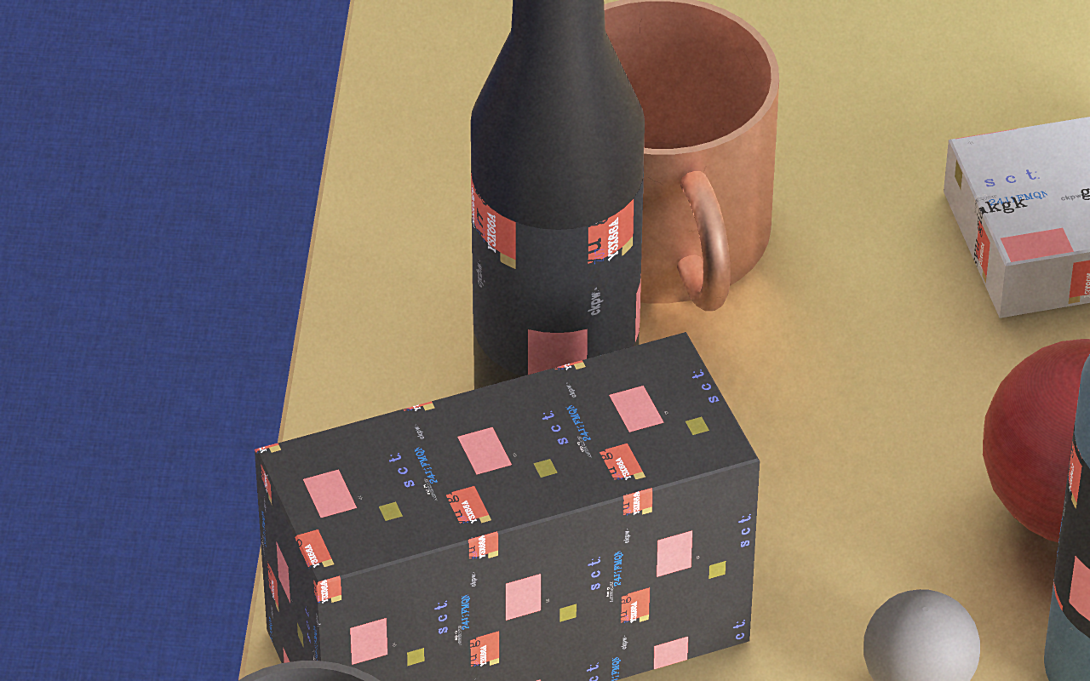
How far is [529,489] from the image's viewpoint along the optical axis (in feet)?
4.560

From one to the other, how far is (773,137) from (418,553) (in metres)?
0.275

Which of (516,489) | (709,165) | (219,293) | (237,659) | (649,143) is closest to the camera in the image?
(516,489)

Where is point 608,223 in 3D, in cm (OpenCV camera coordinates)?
(2.2, -4.0, 145.2)

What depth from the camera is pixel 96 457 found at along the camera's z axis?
7.784ft

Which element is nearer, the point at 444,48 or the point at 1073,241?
the point at 1073,241

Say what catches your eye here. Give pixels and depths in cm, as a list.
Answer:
- box (519, 528): 137.9 cm

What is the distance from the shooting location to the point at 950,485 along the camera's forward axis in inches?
59.80

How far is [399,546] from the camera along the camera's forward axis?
137.2cm

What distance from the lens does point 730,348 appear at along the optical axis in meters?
1.567

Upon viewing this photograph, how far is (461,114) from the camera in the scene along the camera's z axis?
165.8 centimetres

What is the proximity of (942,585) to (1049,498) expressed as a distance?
2.11 inches

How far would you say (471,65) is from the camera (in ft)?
5.505

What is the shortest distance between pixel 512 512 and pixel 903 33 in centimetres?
39.0

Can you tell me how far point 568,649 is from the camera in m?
1.432

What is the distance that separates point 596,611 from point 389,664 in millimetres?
74

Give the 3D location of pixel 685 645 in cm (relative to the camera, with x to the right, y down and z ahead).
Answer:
(4.9, 10.5, 145.4)

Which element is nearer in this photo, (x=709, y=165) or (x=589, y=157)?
(x=589, y=157)
